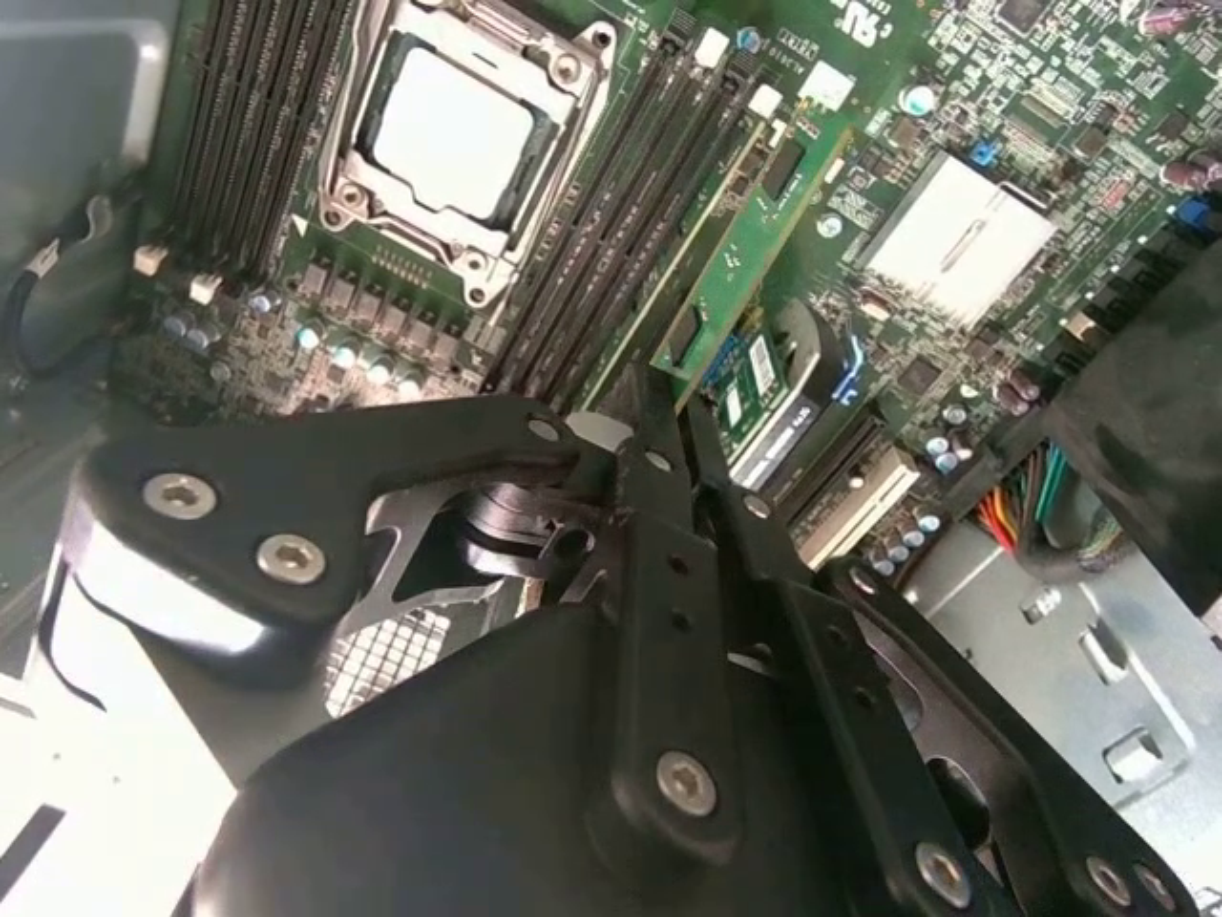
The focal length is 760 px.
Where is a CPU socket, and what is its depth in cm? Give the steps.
Location: (459, 136)
Edges: (339, 111), (571, 173)
Span in the image = √((571 − 339)² + (173 − 111)²) = 240 px
Real span ≈ 7.7 cm
Distance from the camera = focal length × real span ÷ span in the image = 760 × 7.7 ÷ 240 = 24.4 cm
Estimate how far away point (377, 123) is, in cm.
24.3
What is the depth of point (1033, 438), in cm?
26.2
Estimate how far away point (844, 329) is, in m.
0.271
